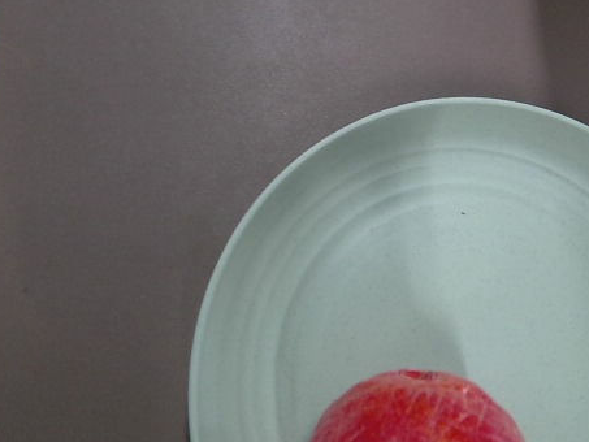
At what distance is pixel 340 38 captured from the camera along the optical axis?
275mm

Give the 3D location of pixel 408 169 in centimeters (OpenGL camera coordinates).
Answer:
(5.0, 2.2, -25.7)

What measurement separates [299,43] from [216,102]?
0.156 ft

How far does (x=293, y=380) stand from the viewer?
0.794 feet

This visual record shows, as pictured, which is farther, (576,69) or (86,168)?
(576,69)

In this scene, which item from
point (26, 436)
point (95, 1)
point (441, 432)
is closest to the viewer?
point (441, 432)

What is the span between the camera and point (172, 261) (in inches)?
9.99

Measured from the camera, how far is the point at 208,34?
0.886ft

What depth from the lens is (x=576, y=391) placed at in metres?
0.26

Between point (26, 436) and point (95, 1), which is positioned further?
point (95, 1)

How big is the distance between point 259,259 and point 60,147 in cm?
9.8

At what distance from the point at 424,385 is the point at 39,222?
0.16m

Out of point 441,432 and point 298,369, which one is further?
point 298,369

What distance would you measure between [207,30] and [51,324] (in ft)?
0.46

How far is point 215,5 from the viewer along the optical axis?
272 millimetres

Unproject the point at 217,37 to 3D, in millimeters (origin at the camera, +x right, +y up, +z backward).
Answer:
(-35, 83, -270)

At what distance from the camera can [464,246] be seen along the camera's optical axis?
0.26 metres

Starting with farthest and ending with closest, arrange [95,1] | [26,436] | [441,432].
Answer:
[95,1]
[26,436]
[441,432]

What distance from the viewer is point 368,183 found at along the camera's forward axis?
0.25 meters

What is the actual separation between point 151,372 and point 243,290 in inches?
2.05

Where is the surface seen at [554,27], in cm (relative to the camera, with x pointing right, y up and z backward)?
(13.0, 9.6, -28.7)

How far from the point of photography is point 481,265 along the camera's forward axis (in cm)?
26.1

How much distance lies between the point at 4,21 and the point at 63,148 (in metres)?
0.06
